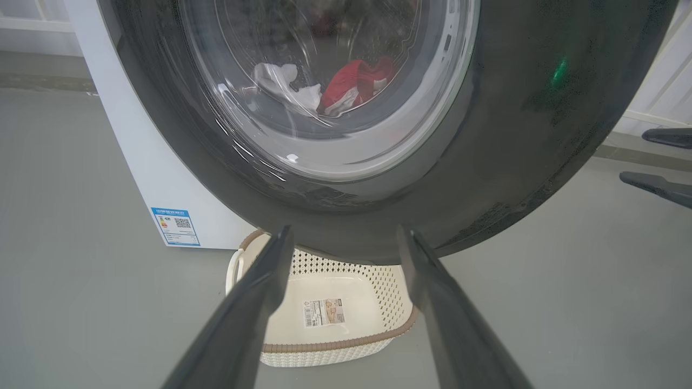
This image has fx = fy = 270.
In the real scene, the clothes located at (351,81) and the spot at pixel (297,351) are separated by 424 mm, point to point.
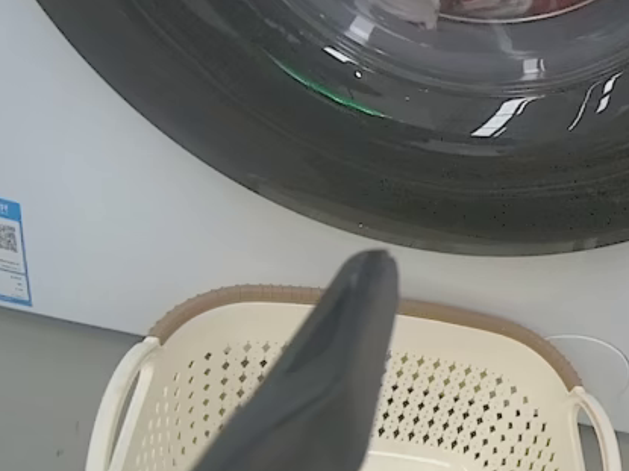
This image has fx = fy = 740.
In the real scene, the spot at pixel (602,143) and the spot at pixel (503,268) are separated by 151 mm, point to point.
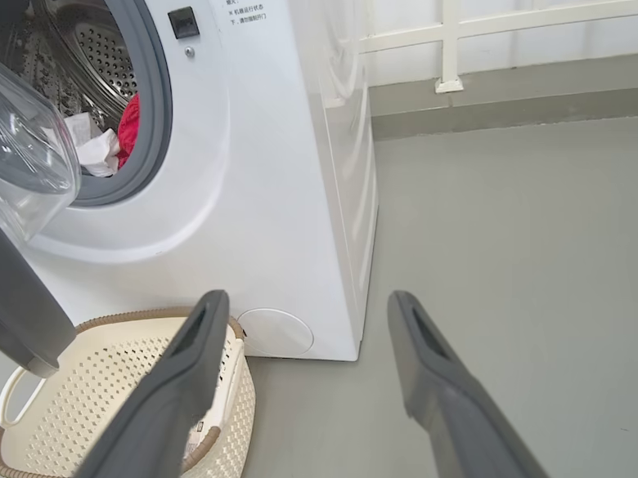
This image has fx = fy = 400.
In the real scene, the drum located at (99,50) and the white garment located at (95,148) are separated by 336 mm, point to point.
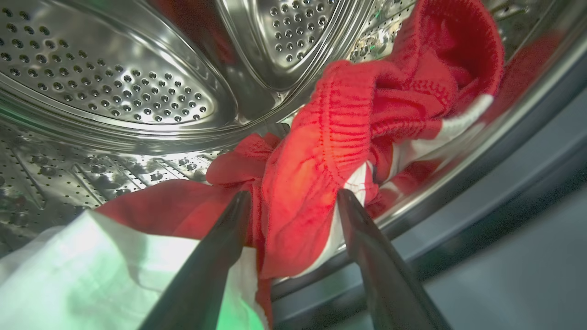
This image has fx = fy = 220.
In the real scene, the spot at pixel (382,31) and the spot at pixel (369,46) are separated by 24 mm, point to point.
